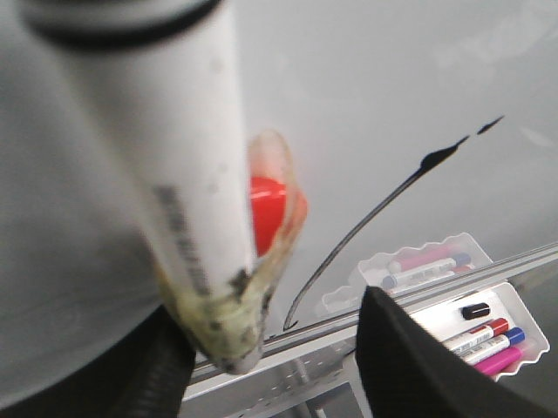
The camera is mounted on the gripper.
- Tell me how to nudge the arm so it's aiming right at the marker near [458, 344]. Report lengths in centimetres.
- Slide 19.6 centimetres to the right and 24.5 centimetres down.
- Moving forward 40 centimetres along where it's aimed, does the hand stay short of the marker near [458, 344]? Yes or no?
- No
